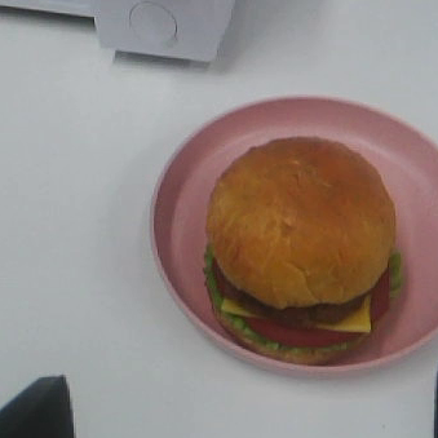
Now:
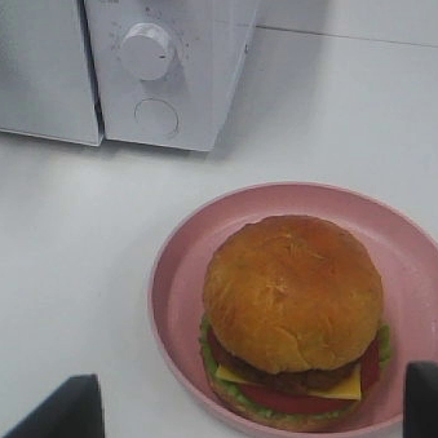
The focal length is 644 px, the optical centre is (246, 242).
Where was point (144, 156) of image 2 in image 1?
[141, 67]
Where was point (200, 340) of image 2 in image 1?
[205, 271]
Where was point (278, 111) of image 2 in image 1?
[285, 14]
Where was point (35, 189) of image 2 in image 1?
[26, 104]
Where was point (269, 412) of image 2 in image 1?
[276, 345]
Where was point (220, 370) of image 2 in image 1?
[225, 303]
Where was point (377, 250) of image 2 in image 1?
[390, 169]
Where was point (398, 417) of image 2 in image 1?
[408, 349]
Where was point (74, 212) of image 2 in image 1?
[68, 130]
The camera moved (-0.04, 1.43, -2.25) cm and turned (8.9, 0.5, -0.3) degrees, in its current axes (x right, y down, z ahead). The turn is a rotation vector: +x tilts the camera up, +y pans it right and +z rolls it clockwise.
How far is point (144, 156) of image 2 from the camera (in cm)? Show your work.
Same point in image 1: (141, 67)
Lens distortion: small
Without the rotation = (141, 67) rotated by (-8.9, -0.5, 0.3) degrees = (139, 170)
Parallax in y = 170 - 156 = 14 px
Pixels from centre = 170 - 242 = -72 px
Depth = (focal length * move down - pixels from centre * move ahead) / parallax = (644 * 1.43 - (-72) * (-2.25)) / 14 = (920.92 - 162) / 14 = 758.92 / 14 = 54.2 cm
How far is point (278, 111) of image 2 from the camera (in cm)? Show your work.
Same point in image 1: (285, 14)
Lens distortion: small
Without the rotation = (285, 14) rotated by (-8.9, -0.5, 0.3) degrees = (279, 122)
Parallax in y = 122 - 111 = 11 px
Pixels from centre = 122 - 242 = -120 px
Depth = (focal length * move down - pixels from centre * move ahead) / parallax = (644 * 1.43 - (-120) * (-2.25)) / 11 = (920.92 - 270) / 11 = 650.92 / 11 = 59.2 cm
